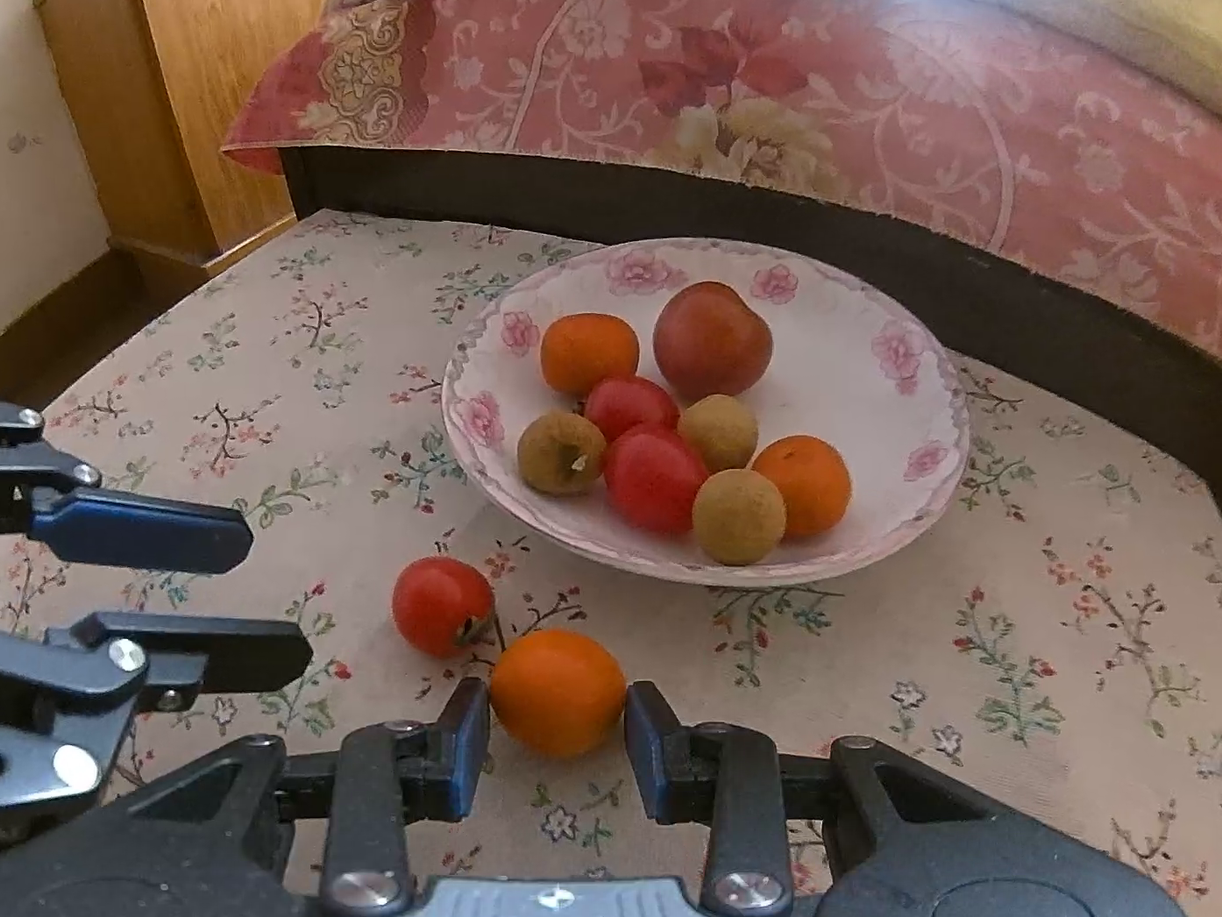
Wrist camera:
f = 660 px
In the frame, is the white floral bowl near (900,357) to the right or to the left of the wooden cabinet near (199,67)? Format: JSON

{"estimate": "right"}

Toward which side of the frame must the white floral bowl near (900,357) be moved to get to the loose orange near (558,692)? Say left or right. Format: JSON

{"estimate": "left"}

Does the loose red tomato near (442,607) measure more than 4.4 centimeters in width? Format: JSON

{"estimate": false}

In the photo, does the wooden cabinet near (199,67) lie right or left of the loose red tomato near (442,607)? Format: JSON

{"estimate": "left"}

From the loose orange near (558,692), which vertical direction in the image leads to the wooden cabinet near (199,67)? Say up or down. Format: JSON

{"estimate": "up"}

The white floral bowl near (900,357) is the goal: which vertical direction on screen gets the loose red tomato near (442,607) there? Format: JSON

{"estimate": "up"}

